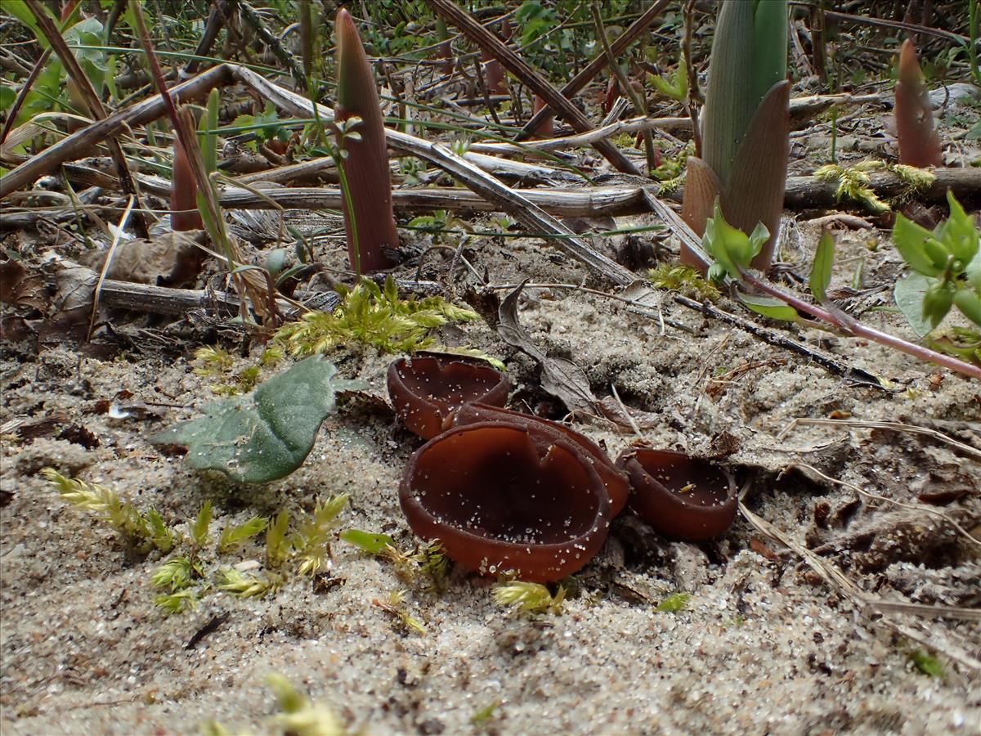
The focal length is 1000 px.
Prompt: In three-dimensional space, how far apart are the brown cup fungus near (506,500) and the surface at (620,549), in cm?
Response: 1.6 centimeters.

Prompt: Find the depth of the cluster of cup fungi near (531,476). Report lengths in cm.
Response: 13.3 centimeters.

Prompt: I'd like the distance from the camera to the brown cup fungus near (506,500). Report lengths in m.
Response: 0.134 meters.

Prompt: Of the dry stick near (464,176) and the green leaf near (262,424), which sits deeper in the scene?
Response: The dry stick.

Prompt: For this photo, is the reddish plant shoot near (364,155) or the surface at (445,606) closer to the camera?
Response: The surface at (445,606).

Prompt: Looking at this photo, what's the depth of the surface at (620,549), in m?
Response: 0.129 meters.

